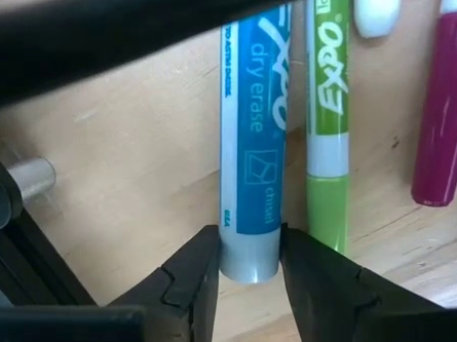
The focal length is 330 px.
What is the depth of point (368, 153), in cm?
9.5
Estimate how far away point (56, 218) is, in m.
0.124
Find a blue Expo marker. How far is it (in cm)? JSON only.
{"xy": [251, 118], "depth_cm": 8.3}
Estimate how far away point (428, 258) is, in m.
0.102
